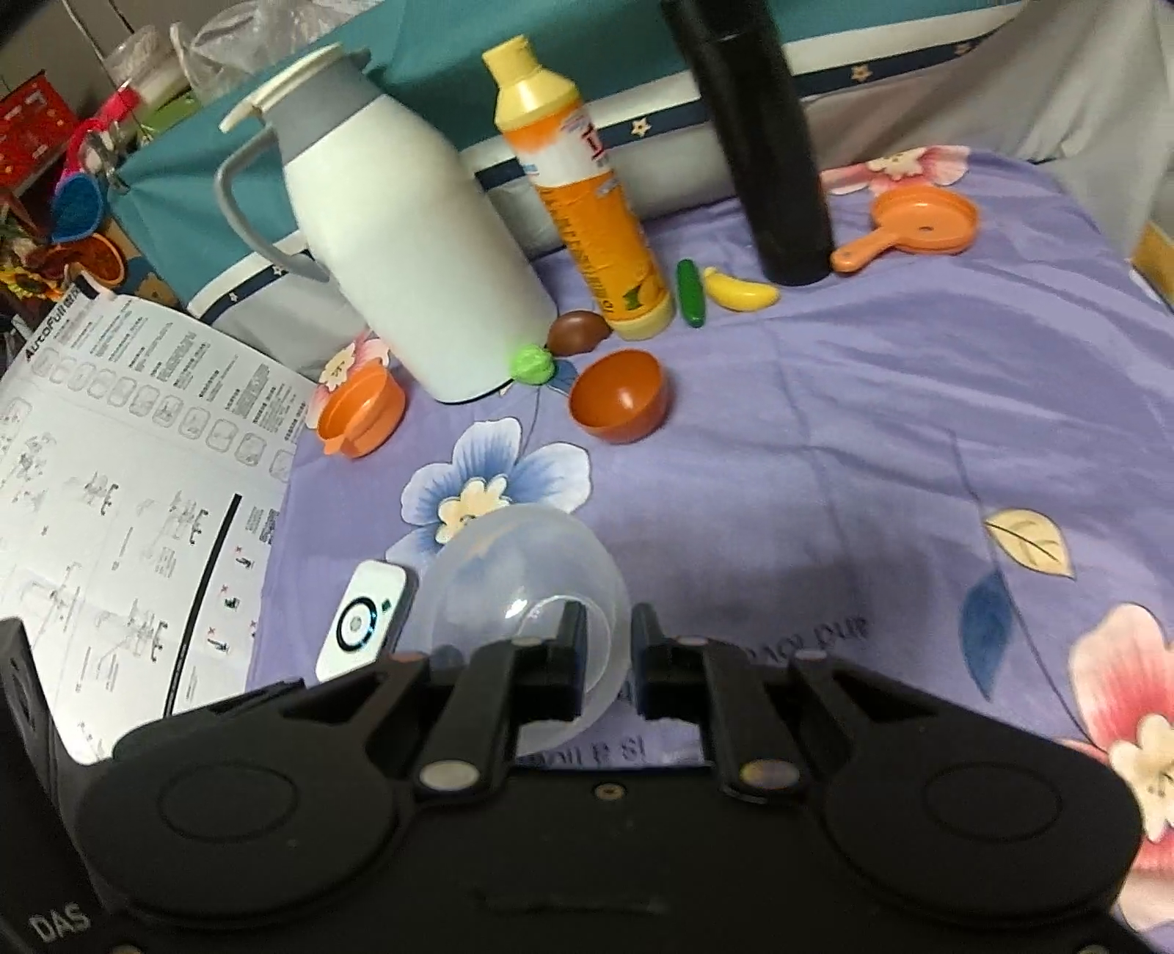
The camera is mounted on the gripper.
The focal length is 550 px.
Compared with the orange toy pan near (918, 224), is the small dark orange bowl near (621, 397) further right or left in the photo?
Left
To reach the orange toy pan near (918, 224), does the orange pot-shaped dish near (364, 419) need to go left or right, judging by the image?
Right
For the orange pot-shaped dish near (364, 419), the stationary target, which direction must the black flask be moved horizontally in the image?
Left
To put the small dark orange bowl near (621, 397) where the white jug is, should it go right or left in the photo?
Left
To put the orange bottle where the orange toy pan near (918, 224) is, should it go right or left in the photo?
Right
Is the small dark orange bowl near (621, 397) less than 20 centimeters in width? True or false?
True
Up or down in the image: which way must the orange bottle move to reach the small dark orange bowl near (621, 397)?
Down
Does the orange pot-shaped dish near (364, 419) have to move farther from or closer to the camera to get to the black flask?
Closer
